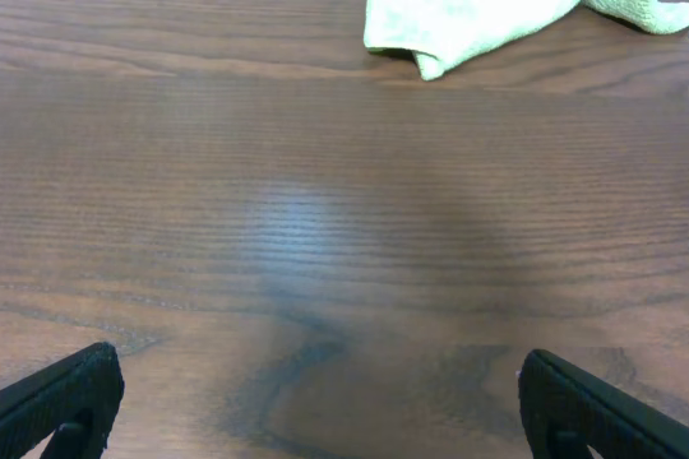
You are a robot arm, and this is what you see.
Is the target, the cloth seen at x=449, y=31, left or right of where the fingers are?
Right
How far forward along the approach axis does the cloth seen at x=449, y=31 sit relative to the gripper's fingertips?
245 millimeters
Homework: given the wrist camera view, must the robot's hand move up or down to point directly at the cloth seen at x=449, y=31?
Up
